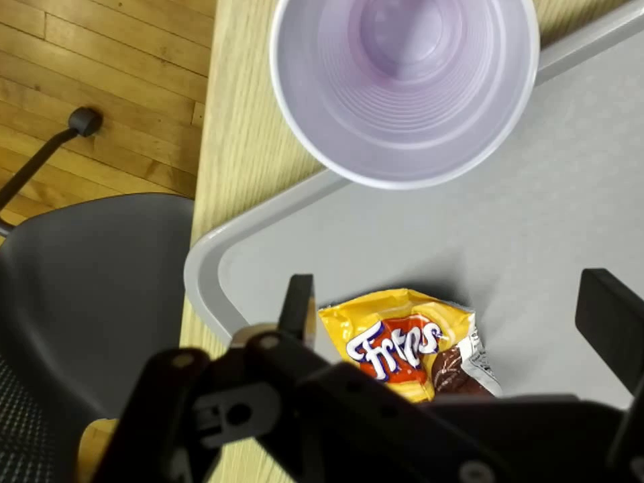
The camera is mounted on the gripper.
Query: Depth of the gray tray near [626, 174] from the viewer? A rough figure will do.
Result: That's 28 cm.
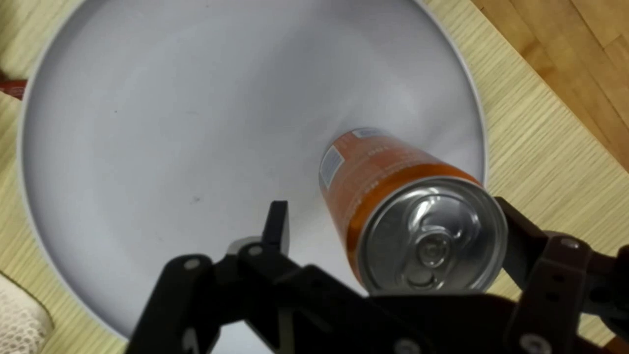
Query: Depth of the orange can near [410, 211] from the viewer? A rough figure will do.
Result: That's 12 cm.
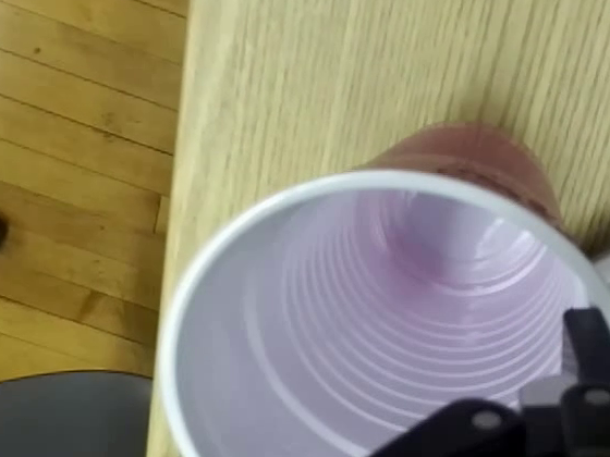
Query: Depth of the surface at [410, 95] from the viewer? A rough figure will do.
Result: That's 27 cm.
